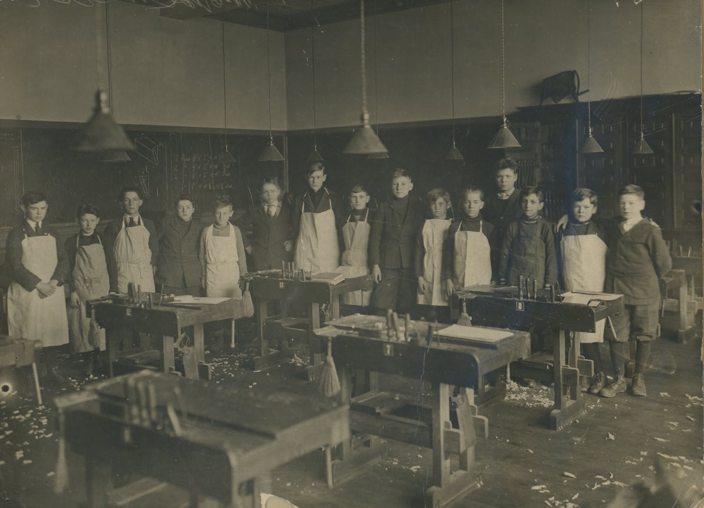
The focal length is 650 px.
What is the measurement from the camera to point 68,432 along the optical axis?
3.24m

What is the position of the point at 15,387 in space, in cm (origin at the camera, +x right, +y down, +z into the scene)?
(-211, 84, 410)

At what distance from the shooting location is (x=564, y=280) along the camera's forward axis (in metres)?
4.93

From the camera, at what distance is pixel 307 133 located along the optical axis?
820 centimetres

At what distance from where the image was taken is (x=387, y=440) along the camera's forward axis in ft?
13.2

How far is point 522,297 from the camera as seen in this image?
4469 millimetres

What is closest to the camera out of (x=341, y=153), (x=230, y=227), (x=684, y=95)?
(x=684, y=95)

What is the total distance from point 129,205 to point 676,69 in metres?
4.00

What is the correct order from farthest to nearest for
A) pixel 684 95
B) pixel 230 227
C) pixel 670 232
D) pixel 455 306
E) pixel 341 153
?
pixel 341 153, pixel 230 227, pixel 455 306, pixel 670 232, pixel 684 95

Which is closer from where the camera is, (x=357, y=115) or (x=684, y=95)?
(x=684, y=95)

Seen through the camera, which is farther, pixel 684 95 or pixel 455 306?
pixel 455 306

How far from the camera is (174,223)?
565 centimetres

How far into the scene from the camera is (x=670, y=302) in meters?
5.76

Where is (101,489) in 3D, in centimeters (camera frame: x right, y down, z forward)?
(-136, 128, 356)

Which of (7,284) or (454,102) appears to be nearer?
(7,284)

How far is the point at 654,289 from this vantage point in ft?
14.8

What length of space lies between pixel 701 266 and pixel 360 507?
2.27 meters

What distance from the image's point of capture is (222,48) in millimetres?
5164

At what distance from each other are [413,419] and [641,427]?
157 centimetres

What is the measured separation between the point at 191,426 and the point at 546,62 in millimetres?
4745

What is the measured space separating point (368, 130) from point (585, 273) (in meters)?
2.19

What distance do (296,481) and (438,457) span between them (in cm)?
82

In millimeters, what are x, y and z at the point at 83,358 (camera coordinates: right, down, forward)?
(-1917, 747, 4668)
